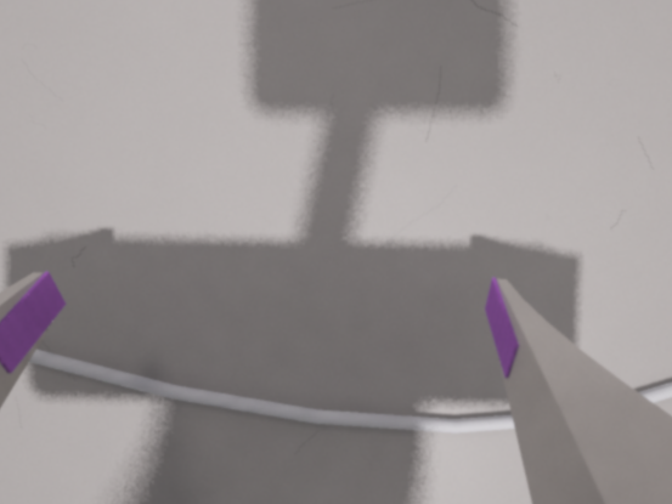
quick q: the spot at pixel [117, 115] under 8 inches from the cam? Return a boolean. True
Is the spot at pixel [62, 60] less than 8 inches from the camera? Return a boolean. True
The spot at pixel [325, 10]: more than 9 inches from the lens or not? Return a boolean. False
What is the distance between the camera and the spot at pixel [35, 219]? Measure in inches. From where the picture was taken, the spot at pixel [35, 219] is about 5.0 inches away.
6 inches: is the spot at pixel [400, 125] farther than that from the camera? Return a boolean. False
